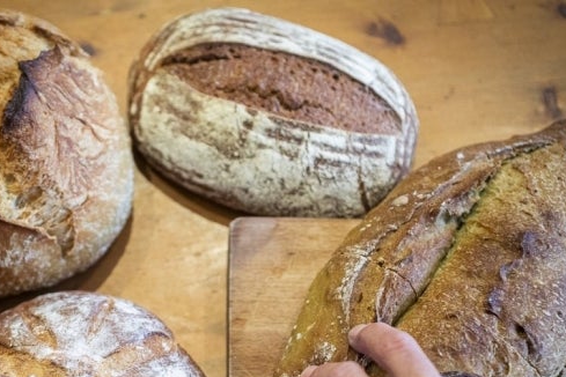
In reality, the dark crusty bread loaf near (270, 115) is 0.158 m wide.
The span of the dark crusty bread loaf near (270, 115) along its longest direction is 0.240 m.
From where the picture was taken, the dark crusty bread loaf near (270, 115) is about 0.744 m away.
